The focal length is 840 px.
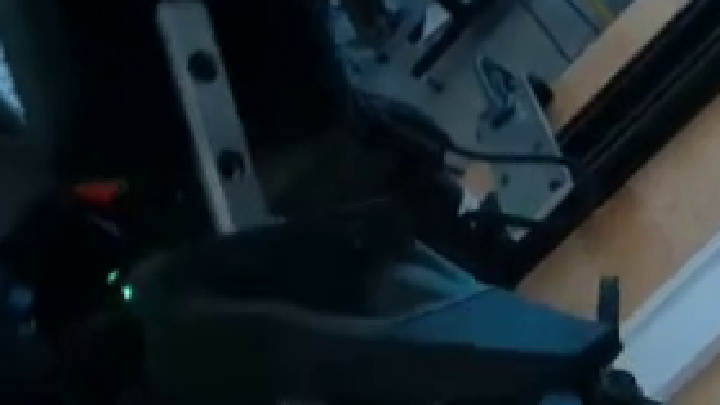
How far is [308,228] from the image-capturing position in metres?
0.164

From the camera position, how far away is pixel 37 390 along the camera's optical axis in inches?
6.67

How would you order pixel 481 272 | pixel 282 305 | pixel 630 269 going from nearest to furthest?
pixel 282 305
pixel 630 269
pixel 481 272

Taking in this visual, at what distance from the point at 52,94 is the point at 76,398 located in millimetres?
59

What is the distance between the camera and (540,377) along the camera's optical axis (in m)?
0.120

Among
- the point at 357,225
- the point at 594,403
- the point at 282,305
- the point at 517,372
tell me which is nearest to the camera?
the point at 594,403

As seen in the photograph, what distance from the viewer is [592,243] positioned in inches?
17.60

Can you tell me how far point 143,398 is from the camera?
0.167m

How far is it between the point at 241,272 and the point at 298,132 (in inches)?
2.08

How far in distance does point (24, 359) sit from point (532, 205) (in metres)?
0.352

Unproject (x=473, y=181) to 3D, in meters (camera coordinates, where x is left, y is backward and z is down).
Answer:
(-0.075, -0.546, -0.013)

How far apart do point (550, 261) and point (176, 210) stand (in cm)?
32.1

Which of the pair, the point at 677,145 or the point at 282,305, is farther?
the point at 677,145

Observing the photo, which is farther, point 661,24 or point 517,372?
point 661,24

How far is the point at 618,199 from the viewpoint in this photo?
45.2cm

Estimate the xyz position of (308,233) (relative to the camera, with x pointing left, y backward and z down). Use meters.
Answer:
(0.009, -0.163, 0.006)

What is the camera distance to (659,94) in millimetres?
445

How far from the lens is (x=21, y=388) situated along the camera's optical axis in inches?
6.69

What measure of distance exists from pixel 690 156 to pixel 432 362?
336mm

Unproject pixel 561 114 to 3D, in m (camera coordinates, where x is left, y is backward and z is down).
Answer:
(-0.137, -0.565, -0.060)

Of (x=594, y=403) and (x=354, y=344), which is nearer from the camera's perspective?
(x=594, y=403)

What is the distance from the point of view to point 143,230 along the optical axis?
0.189 meters

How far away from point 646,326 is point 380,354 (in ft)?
0.871
